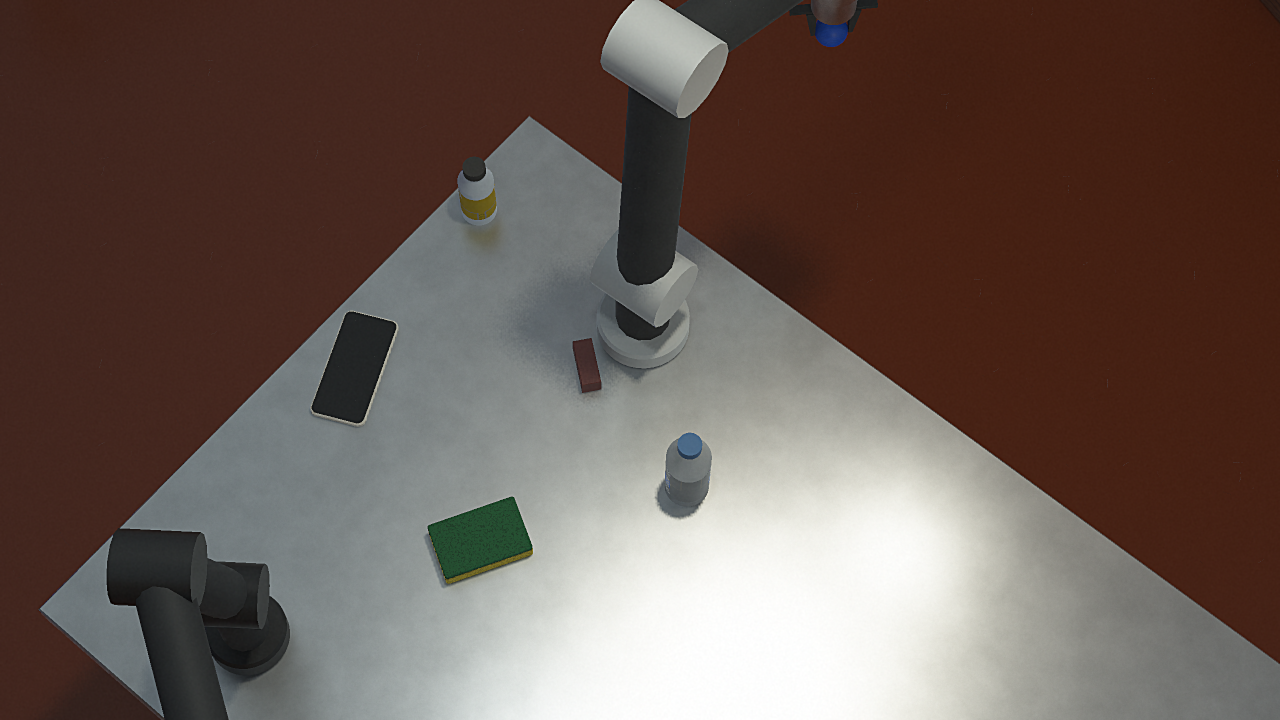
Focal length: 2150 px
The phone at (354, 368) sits 2.78 m from the camera.
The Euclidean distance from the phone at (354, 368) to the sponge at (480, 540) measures 0.30 m.
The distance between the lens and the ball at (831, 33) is 2.73 m.
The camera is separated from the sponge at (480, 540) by 2.66 m.
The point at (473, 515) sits 2.68 m from the camera.
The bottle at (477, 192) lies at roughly 2.80 m from the camera.
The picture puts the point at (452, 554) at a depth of 2.66 m.
